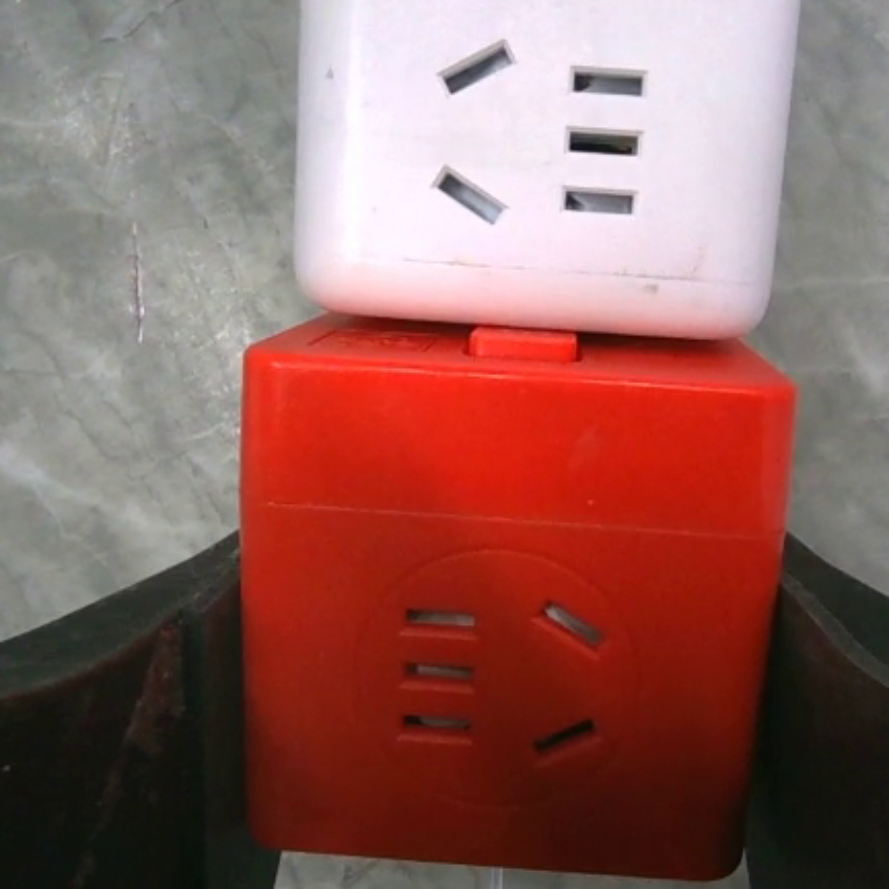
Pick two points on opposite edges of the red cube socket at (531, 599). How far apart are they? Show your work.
Real size ~ 5.6 cm
Endpoints: (243, 580), (771, 615)
Apparent size = sqrt((771 - 243)**2 + (615 - 580)**2) = 529 px
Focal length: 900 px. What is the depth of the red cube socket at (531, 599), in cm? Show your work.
Distance = focal length * real size / apparent size = 900 * 5.6 / 529 = 9.5 cm
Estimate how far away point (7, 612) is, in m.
0.163
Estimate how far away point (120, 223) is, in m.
0.158
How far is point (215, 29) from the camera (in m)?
0.156
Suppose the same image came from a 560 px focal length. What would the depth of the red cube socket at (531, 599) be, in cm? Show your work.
Distance = focal length * real size / apparent size = 560 * 5.6 / 529 = 5.9 cm
